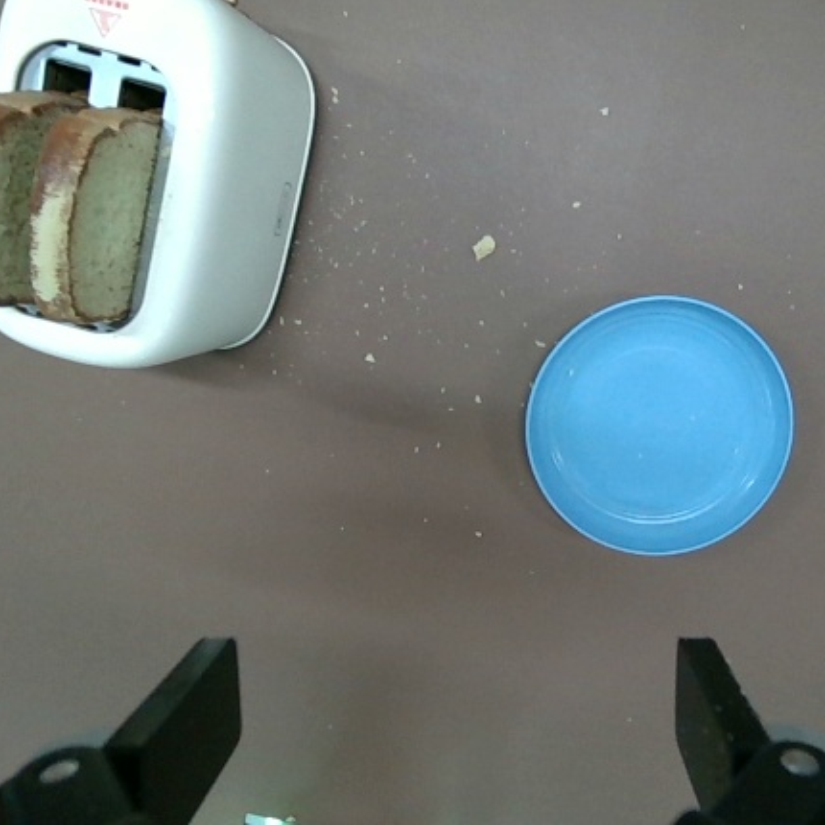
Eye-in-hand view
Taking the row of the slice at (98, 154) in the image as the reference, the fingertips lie below it.
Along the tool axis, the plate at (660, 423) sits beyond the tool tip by 407 millimeters.
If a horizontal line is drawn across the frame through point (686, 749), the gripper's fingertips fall above it.
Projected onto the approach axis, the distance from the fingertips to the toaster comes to 243 millimeters.
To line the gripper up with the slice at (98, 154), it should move 184 millimeters to the left and 149 millimeters up.
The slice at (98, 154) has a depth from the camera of 349 millimeters.
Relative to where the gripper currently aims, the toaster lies 194 millimeters to the left and 222 millimeters up.
